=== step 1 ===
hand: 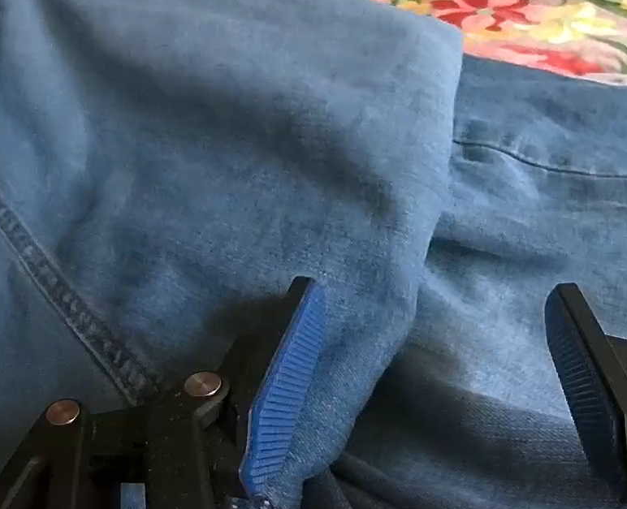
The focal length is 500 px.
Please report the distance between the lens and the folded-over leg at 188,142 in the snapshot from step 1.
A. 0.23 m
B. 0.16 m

B.

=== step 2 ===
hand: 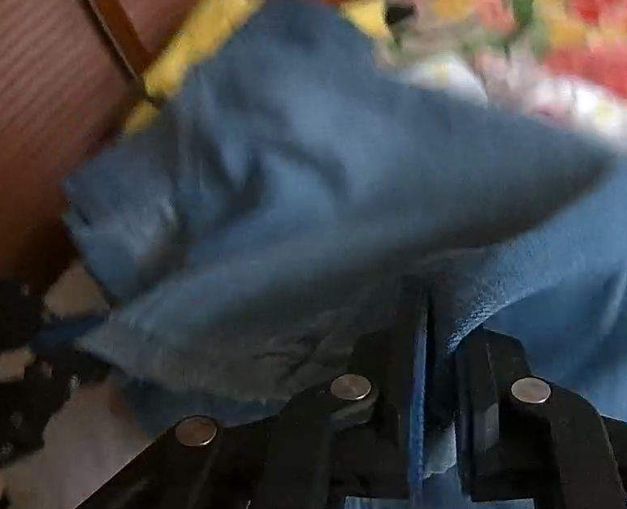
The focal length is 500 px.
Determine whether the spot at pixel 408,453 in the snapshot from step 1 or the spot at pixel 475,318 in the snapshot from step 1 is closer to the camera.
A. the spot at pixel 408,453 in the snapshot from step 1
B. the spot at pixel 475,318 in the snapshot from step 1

A.

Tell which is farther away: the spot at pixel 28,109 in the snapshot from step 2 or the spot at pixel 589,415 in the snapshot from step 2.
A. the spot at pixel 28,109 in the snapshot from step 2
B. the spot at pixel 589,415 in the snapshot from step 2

A.

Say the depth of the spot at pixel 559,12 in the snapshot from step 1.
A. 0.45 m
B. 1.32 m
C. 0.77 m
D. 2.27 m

C.

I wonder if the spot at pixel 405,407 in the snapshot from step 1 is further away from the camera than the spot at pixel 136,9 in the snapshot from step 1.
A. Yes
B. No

B.

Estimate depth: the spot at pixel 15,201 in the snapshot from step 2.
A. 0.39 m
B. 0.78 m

B.

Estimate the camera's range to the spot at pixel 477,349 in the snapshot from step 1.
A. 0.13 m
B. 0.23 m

A.

